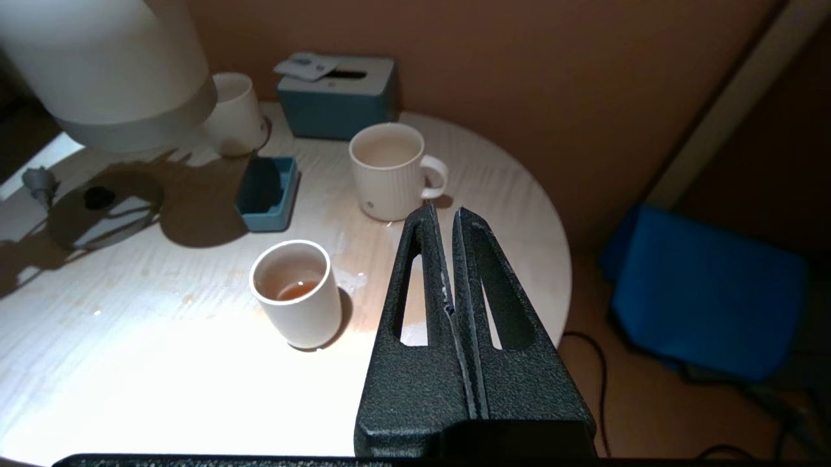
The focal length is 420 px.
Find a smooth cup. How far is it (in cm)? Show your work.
Position in the image: (235, 128)
Edges: (216, 74), (243, 154)
Apparent size = √((243 - 216)² + (154 - 74)²) = 84 px
Physical size ≈ 13.0 cm
Depth = focal length · physical size / apparent size = 420 · 13.0 / 84 = 65.0 cm
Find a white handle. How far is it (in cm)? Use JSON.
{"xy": [431, 163], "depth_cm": 51.1}
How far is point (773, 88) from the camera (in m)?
0.586
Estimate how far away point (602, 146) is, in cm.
74.2
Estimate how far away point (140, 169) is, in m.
0.651
